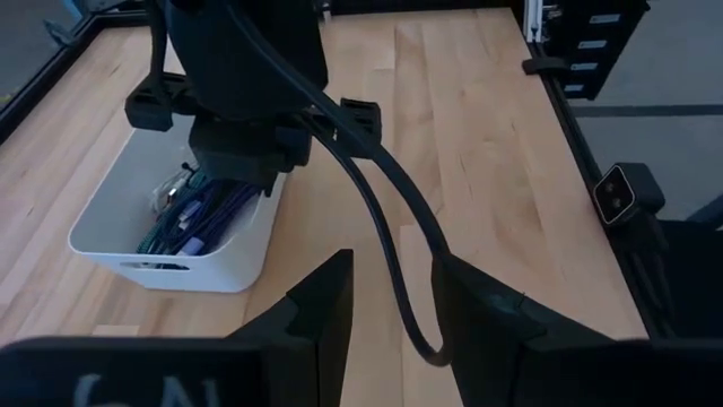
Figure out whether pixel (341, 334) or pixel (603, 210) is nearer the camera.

pixel (341, 334)

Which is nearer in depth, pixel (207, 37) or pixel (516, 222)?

pixel (207, 37)

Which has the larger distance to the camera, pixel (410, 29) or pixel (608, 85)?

pixel (608, 85)

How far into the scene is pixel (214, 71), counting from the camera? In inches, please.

roughly 6.1 inches

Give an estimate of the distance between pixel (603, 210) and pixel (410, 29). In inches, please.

roughly 16.4 inches

